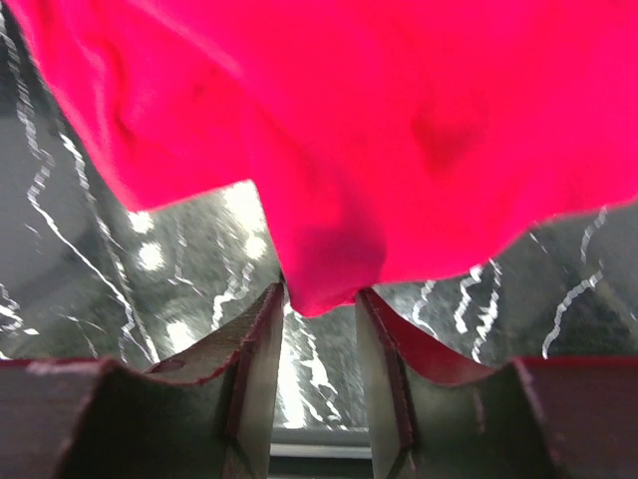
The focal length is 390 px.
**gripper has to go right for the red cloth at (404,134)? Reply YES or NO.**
YES

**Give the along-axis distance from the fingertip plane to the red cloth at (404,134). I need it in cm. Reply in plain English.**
Close to 1.8 cm.

